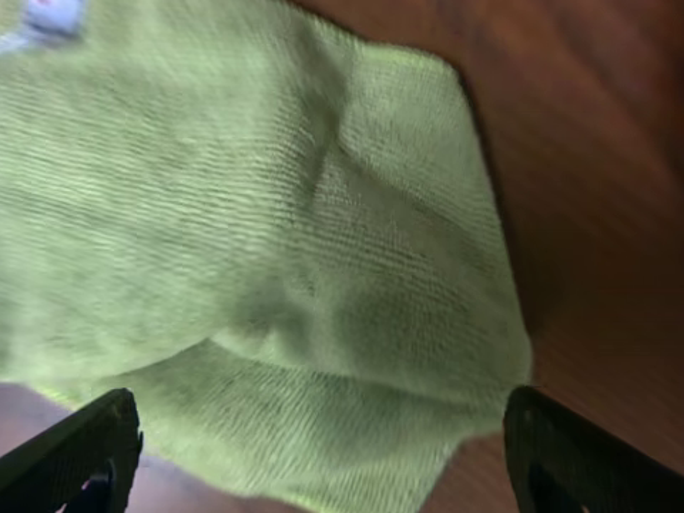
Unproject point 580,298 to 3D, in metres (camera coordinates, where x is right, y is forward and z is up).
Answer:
(0.075, 0.151, -0.013)

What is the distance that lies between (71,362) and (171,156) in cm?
7.7

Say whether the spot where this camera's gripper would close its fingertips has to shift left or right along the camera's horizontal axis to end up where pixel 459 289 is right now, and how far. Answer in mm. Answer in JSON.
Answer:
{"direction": "right", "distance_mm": 41}

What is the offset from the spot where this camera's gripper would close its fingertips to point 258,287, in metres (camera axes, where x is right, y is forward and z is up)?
(-0.020, 0.045, 0.025)

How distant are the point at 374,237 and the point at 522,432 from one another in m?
0.069

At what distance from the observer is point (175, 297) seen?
5.55 inches

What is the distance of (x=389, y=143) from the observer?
5.72 inches

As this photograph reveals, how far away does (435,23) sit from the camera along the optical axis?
0.145 m

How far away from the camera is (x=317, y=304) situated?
14.0 centimetres

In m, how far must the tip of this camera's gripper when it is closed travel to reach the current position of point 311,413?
0.061

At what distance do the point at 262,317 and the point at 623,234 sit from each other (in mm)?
114

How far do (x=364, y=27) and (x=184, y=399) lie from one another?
13.6 centimetres

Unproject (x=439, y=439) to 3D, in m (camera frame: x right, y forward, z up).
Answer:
(0.032, 0.154, -0.060)

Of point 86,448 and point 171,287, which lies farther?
point 171,287

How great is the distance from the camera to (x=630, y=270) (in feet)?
0.486

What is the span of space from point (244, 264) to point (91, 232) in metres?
0.055

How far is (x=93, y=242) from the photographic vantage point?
148 millimetres

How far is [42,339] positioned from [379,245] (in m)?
0.118

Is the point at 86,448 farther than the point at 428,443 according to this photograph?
No

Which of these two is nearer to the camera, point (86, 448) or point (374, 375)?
point (86, 448)

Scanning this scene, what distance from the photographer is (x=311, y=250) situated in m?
0.139

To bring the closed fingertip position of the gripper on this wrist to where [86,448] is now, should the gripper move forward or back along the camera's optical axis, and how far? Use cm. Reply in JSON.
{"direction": "back", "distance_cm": 2.2}

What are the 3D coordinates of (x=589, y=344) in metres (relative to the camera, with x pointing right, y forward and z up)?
(0.079, 0.152, -0.028)

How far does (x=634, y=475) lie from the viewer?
6.3 cm

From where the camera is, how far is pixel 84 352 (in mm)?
147
